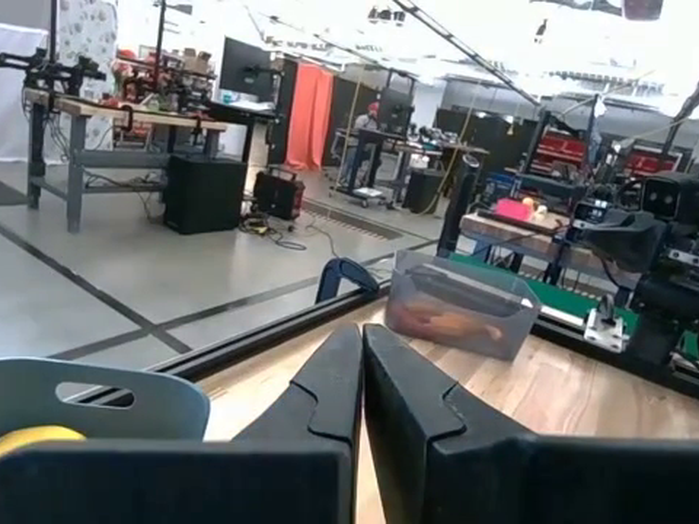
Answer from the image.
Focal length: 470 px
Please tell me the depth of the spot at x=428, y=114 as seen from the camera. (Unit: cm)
546.0 centimeters
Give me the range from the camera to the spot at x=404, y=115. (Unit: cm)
535.4 centimeters
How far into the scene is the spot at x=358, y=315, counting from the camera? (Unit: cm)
65.8 centimeters
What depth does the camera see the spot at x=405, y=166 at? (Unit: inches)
222.0 inches
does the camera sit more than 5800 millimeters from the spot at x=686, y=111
no
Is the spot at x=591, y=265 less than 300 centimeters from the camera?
yes
